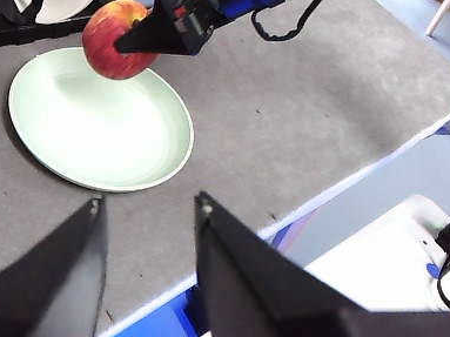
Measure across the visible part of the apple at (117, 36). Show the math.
Physical size ≈ 7.9 cm
Opposite edges: (110, 1), (126, 79)
Size in pixels = √((126 - 110)² + (79 - 1)²) = 80 px
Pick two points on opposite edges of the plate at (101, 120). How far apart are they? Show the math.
Physical size ≈ 19.7 cm
Opposite edges: (8, 93), (191, 152)
Size in pixels = √((191 - 8)² + (152 - 93)²) = 192 px
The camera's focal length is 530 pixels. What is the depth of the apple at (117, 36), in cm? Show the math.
Distance from the camera = focal length × physical size / size in pixels = 530 × 7.9 / 80 = 52.3 cm
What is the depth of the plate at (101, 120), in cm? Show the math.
Distance from the camera = focal length × physical size / size in pixels = 530 × 19.7 / 192 = 54.4 cm
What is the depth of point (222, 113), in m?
0.660
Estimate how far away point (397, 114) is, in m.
0.792
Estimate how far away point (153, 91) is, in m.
0.619
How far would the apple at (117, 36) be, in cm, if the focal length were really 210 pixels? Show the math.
Distance from the camera = focal length × physical size / size in pixels = 210 × 7.9 / 80 = 20.7 cm
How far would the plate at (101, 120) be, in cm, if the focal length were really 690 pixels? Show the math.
Distance from the camera = focal length × physical size / size in pixels = 690 × 19.7 / 192 = 70.8 cm
